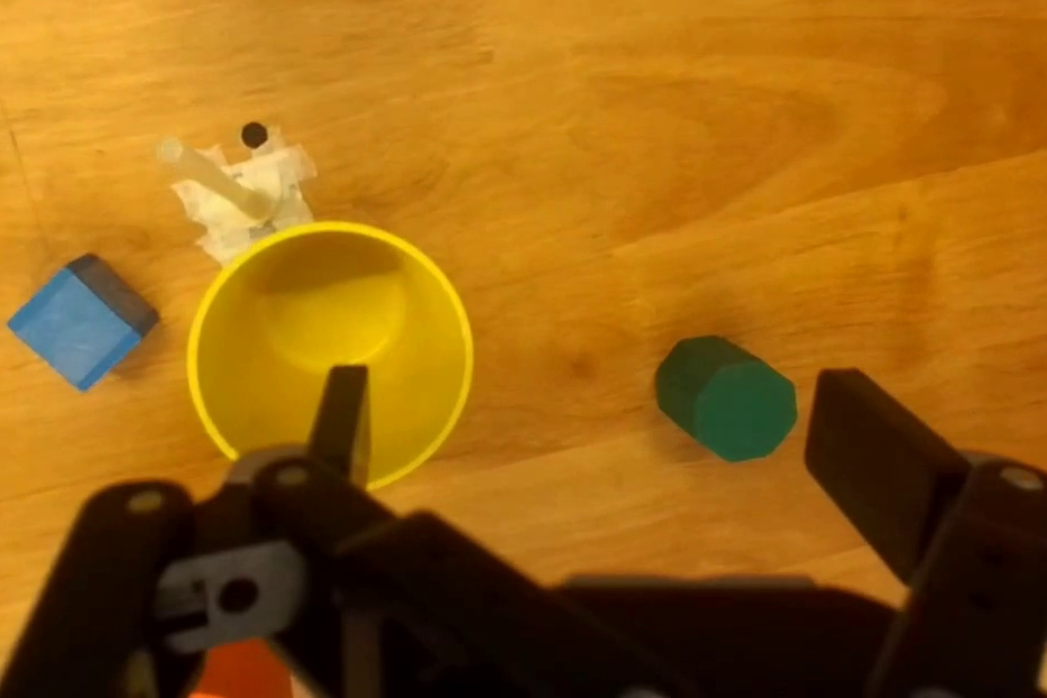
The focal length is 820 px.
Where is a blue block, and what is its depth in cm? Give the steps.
Location: (82, 323)
Edges: (45, 359), (123, 282)
Span in pixels = sqrt((123 - 45)^2 + (359 - 282)^2) = 110 px
Physical span ≈ 3.6 cm
Distance from the camera = focal length * physical span / span in pixels = 820 * 3.6 / 110 = 26.8 cm
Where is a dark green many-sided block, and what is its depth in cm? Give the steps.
Location: (725, 396)
Edges: (669, 355), (783, 440)
Span in pixels = sqrt((783 - 669)^2 + (440 - 355)^2) = 142 px
Physical span ≈ 5.0 cm
Distance from the camera = focal length * physical span / span in pixels = 820 * 5.0 / 142 = 28.9 cm
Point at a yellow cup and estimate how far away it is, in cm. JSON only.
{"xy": [331, 297], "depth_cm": 30.0}
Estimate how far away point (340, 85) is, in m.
0.292
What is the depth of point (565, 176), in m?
0.308
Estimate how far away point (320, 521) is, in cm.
10.5
